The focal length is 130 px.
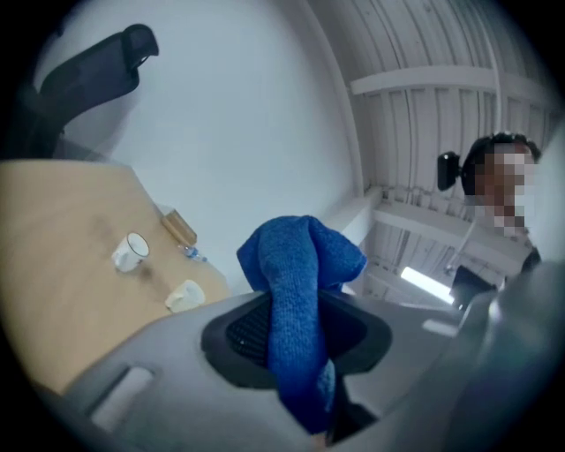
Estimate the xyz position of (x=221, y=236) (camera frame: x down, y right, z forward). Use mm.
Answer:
(81, -467, 885)

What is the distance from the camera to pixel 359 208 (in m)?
1.463

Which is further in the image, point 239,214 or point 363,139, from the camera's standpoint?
point 363,139

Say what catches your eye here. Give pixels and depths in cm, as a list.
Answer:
- loose bulk (300, 257): 9.8 cm

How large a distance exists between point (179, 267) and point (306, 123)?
131.9 centimetres

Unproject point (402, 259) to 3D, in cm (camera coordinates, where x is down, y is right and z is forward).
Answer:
(68.0, 221.9, 204.1)

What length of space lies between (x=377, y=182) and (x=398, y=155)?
502 mm

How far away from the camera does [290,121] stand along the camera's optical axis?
870 millimetres

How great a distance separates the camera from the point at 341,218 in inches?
56.93

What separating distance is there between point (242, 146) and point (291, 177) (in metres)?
0.448

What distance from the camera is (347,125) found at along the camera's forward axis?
114.4 cm

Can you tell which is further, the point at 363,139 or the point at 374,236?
the point at 374,236

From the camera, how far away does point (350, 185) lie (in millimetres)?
1538

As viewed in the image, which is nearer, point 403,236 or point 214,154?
point 214,154

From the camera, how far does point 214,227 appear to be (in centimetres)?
84.4

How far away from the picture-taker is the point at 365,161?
140.7 centimetres

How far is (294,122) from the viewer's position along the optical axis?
889 millimetres

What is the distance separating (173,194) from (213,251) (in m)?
0.464
